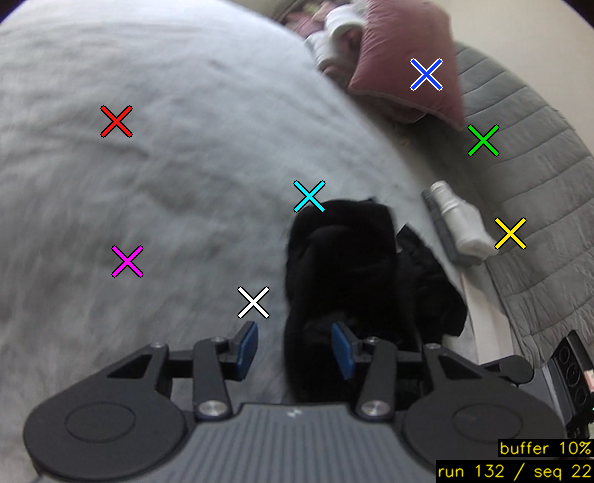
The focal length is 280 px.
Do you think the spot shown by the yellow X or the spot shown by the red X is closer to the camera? The nearer one is the spot shown by the red X.
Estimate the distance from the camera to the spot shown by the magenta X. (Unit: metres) Depth: 0.149 meters.
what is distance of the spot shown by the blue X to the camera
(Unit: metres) 0.659 meters.
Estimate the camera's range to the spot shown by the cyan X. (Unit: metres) 0.314 meters.
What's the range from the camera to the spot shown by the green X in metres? Maybe 0.798 meters.
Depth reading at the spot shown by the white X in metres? Roughly 0.194 meters from the viewpoint.
